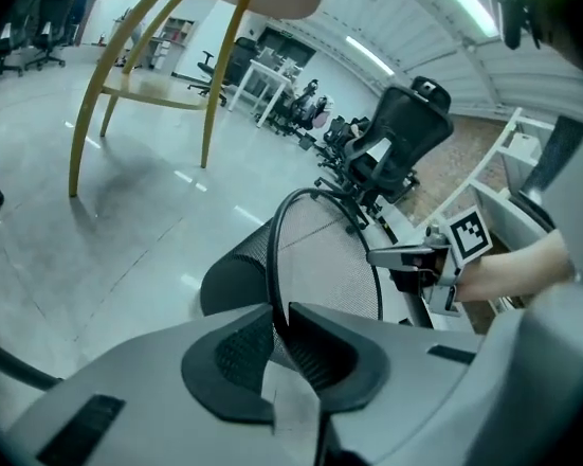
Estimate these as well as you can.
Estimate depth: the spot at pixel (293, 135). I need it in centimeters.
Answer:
The depth is 342 cm.
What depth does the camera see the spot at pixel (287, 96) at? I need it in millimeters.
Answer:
Looks like 2289 mm.
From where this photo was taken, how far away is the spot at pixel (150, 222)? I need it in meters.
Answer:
It's roughly 0.34 m from the lens.
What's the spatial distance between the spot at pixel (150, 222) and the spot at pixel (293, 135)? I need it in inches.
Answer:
Approximately 152 in.
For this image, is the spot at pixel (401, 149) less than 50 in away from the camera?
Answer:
Yes
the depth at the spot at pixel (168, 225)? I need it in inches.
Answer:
15 in.
